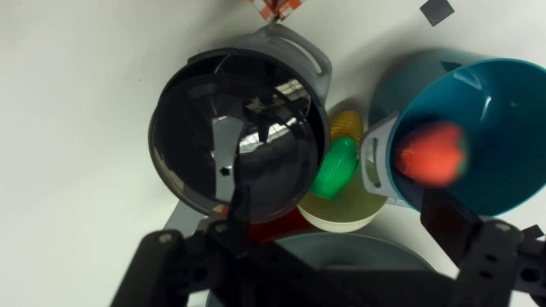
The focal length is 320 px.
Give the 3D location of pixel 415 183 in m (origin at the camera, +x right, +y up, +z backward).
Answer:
(0.118, -0.025, -0.263)

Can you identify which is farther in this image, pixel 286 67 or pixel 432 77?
pixel 432 77

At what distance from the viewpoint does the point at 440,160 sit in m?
0.24

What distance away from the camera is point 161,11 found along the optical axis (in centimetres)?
25.7

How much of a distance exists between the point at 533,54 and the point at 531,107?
64 millimetres

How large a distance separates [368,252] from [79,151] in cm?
30.8

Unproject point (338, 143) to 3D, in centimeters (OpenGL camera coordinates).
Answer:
(5.2, 0.8, -25.3)

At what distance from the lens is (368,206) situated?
25.0 cm

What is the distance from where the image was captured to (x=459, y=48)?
0.26m

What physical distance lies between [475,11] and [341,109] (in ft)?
0.41

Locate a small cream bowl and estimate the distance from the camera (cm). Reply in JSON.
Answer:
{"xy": [341, 221], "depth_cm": 24.8}

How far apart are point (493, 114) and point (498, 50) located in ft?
0.17

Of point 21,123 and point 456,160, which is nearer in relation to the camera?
point 456,160

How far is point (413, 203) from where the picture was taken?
0.765ft

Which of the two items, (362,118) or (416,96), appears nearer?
(416,96)

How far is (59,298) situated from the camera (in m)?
0.41

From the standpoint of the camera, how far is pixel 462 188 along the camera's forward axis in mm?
256

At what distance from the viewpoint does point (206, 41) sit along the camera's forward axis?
26.5 centimetres
